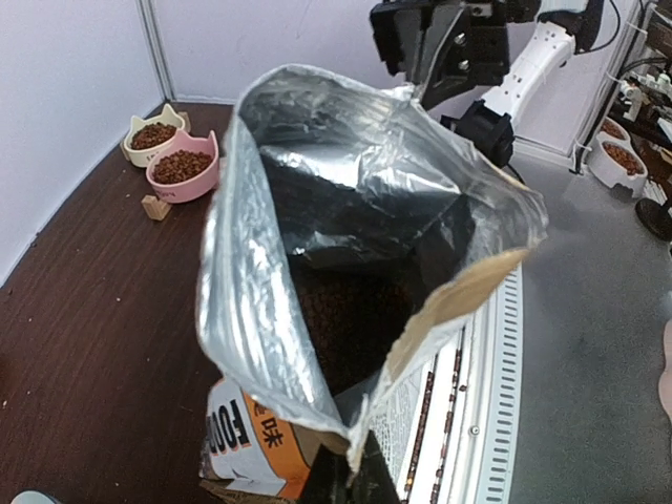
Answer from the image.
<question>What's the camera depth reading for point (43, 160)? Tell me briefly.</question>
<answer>Point (43, 160) is at a depth of 0.498 meters.</answer>
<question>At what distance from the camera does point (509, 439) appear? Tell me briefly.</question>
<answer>Point (509, 439) appears at a camera distance of 0.334 meters.</answer>
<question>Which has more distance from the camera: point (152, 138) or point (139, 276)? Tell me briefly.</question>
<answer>Of point (139, 276) and point (152, 138), the one sitting further away is point (152, 138).</answer>
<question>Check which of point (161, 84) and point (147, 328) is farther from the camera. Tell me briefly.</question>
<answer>Given point (161, 84) and point (147, 328), the farther one from the lens is point (161, 84).</answer>
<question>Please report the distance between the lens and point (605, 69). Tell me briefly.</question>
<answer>Point (605, 69) appears at a camera distance of 0.484 meters.</answer>
